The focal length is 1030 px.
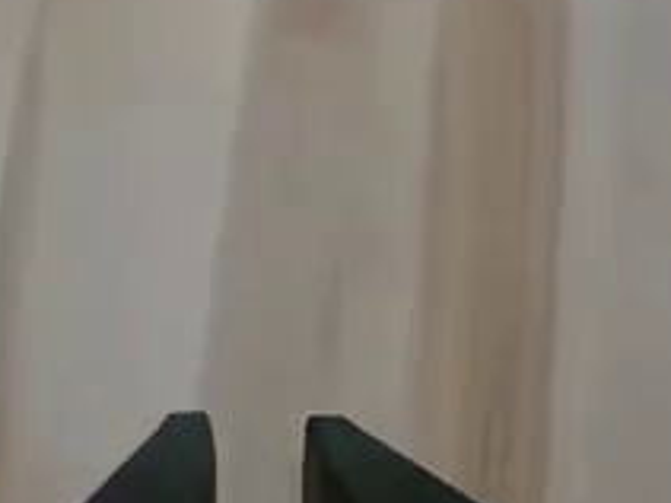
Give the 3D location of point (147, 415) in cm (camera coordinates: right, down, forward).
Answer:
(-3.8, 3.3, 20.2)

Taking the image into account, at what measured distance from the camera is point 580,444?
234 mm

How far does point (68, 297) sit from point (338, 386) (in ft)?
0.19

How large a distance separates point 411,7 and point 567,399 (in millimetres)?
95

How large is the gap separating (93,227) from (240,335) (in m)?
0.04

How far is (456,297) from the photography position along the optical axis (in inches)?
9.11

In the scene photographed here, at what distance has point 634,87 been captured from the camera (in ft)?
0.85

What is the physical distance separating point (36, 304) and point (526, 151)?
11.7 centimetres

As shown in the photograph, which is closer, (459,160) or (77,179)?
(77,179)

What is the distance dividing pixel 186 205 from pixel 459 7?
8.3 centimetres

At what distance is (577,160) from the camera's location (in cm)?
25.0

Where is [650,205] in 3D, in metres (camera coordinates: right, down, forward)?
(0.071, -0.010, 0.254)

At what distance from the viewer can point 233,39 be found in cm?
22.6

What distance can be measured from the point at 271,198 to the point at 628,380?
0.09 meters

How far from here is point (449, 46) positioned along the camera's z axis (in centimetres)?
24.5

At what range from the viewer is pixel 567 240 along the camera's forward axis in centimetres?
24.4

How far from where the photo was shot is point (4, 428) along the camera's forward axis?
19.2 cm

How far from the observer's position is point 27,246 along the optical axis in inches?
7.91

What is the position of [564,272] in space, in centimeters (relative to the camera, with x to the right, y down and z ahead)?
(5.0, 0.5, 24.2)
